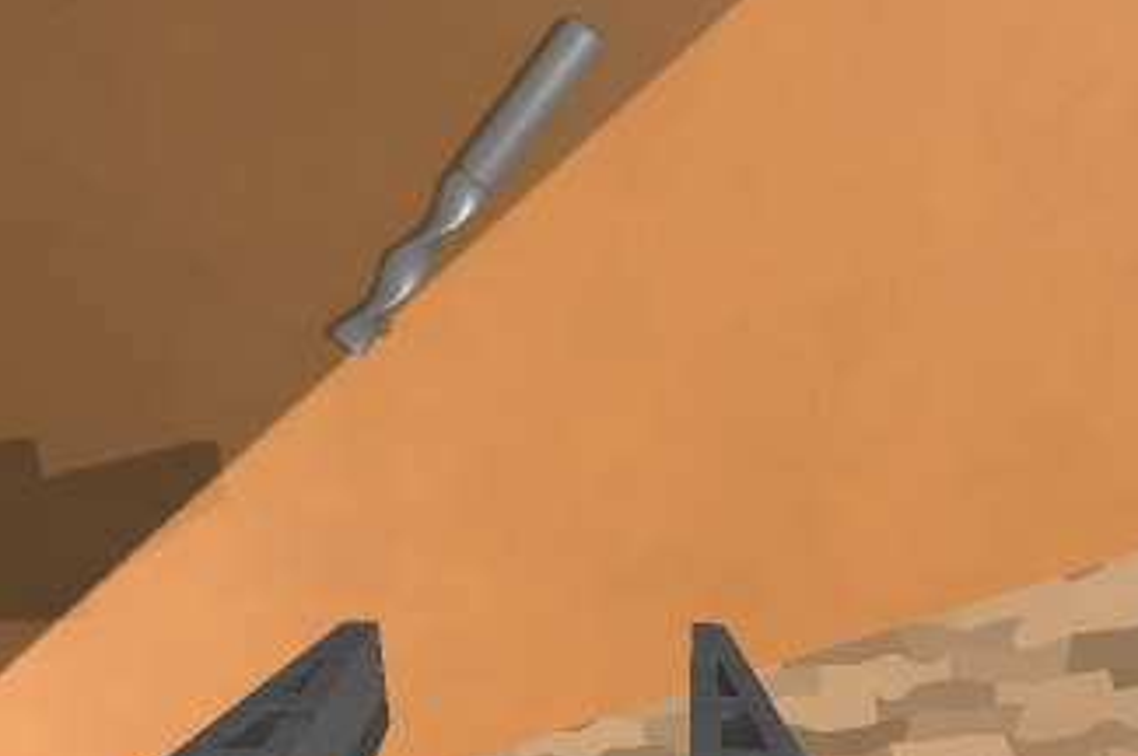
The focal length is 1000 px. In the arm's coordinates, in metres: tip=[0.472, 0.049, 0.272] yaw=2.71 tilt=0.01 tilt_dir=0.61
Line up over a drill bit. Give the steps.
Drill bit: pixel (477, 173)
Going straight down, the gripper lands at: (637, 299)
Gap right in the image: about -0.045 m
Gap up in the image: about 0.039 m
Image right, in the arm's axes = (cos(yaw), sin(yaw)) = (cos(2.71), sin(2.71)) = (-0.908, 0.418)
Image up, in the arm's axes = (-sin(yaw), cos(yaw)) = (-0.418, -0.908)
Move = gap right * image right + gap up * image up = -0.045 * (-0.908, 0.418) + 0.039 * (-0.418, -0.908) = (0.025, -0.054) m
New position = tip + move = (0.472, 0.049) + (0.025, -0.054) = (0.497, -0.005) m
Length of the move = sqrt(0.025^2 + (-0.054)^2) = 0.060 m
Lined up to begin with (within 0.02 m)? 0.060 >= 0.02, so no
